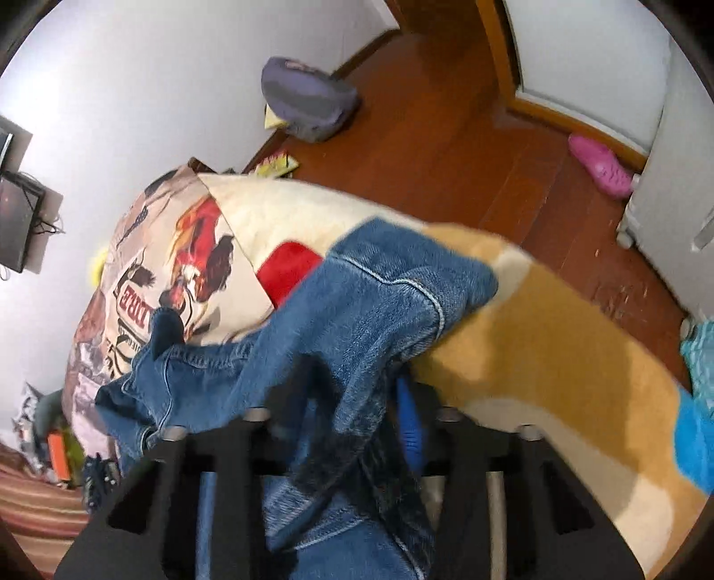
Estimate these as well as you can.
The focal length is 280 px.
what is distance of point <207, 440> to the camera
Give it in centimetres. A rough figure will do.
about 7 cm
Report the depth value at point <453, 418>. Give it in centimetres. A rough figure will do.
about 7 cm
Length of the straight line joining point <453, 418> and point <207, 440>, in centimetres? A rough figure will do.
about 7 cm
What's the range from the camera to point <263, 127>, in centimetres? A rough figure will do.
about 108 cm
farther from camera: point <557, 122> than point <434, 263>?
yes
